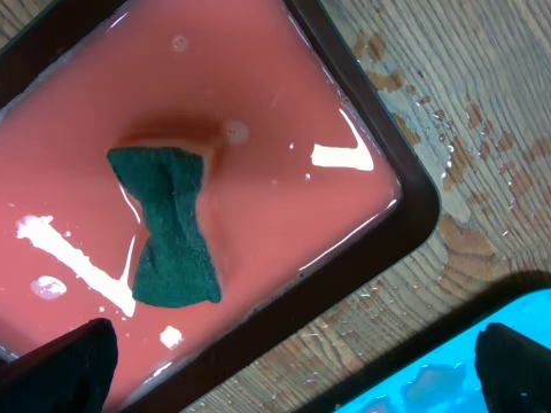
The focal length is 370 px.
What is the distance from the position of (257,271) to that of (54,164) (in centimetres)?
12.6

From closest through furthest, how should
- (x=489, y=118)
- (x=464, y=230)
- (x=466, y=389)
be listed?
1. (x=489, y=118)
2. (x=464, y=230)
3. (x=466, y=389)

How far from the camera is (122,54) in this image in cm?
18.5

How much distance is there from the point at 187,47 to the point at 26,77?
7.4 cm

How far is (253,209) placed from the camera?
21.9cm

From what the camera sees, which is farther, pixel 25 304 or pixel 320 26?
pixel 25 304

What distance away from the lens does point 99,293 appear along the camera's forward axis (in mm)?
231

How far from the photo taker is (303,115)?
20.1 cm

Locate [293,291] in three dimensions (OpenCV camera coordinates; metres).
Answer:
(0.012, 0.055, 0.238)

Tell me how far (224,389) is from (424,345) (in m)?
0.15

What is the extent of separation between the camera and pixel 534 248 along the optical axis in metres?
0.25

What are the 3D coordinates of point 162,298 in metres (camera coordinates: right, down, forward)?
(-0.064, 0.052, 0.215)

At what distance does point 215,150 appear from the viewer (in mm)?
206

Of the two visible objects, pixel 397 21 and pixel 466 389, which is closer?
pixel 397 21

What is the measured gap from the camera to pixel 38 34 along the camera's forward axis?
15.5cm

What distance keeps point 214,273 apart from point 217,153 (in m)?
0.07

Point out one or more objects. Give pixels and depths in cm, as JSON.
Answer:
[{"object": "dark green sponge", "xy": [168, 224], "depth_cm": 19.5}]

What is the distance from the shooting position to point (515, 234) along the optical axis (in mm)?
244
